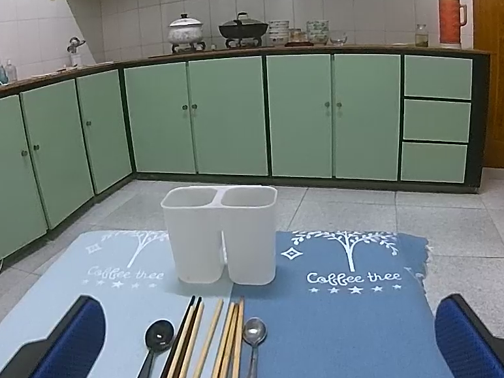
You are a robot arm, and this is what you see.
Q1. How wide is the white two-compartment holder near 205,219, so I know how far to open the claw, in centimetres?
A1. 14.2 centimetres

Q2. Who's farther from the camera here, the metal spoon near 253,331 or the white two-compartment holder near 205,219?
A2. the white two-compartment holder

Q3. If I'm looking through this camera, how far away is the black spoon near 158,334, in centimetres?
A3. 43.3 centimetres

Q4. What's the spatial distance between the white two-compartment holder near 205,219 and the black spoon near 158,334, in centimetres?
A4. 16.0 centimetres

